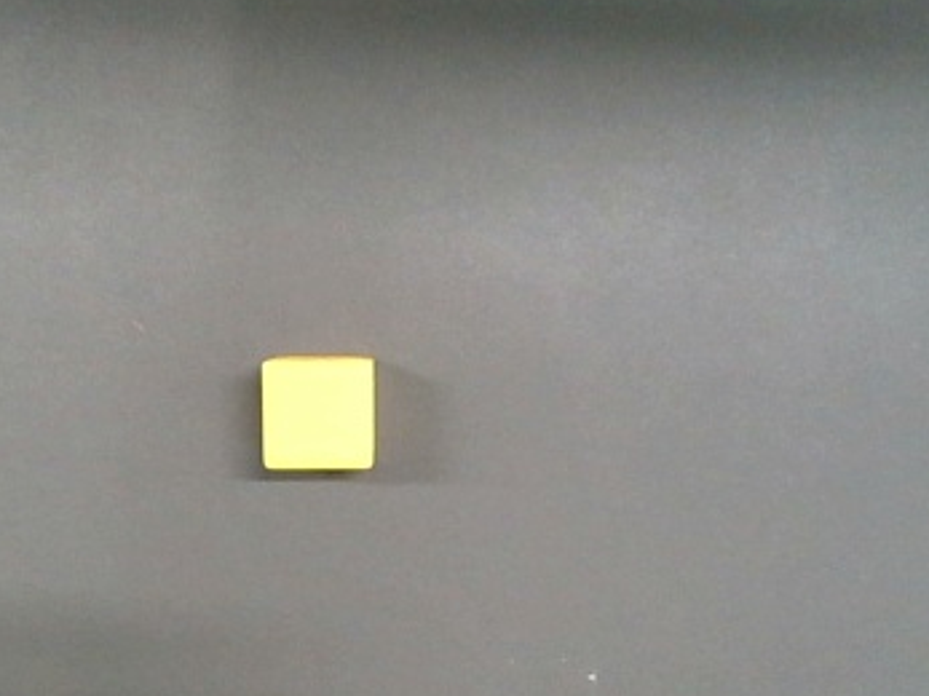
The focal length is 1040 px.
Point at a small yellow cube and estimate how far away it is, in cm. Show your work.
Pixel: (317, 397)
Edge pixels: (318, 357), (318, 469)
Size in the image = 469 − 357 = 112 px
Actual size ≈ 5.1 cm
Distance from the camera = focal length × actual size / size in the image = 1040 × 5.1 / 112 = 47.4 cm
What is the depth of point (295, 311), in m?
0.512
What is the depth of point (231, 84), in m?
0.499
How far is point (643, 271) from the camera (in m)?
0.504
